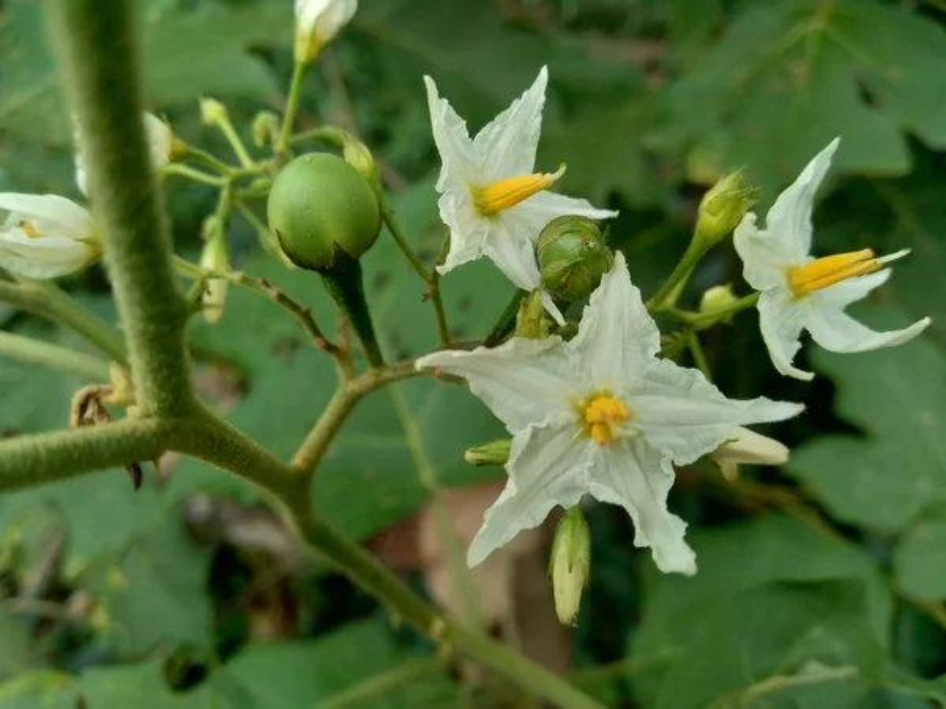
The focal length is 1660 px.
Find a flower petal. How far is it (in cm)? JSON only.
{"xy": [692, 412], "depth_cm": 16.2}
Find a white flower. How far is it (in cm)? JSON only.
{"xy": [598, 421], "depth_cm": 16.3}
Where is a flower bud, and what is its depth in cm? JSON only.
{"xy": [569, 564], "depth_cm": 16.2}
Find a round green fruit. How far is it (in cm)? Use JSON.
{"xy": [322, 211], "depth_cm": 15.6}
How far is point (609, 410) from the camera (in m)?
0.16
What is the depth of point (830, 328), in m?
0.18
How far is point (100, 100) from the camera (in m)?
0.12
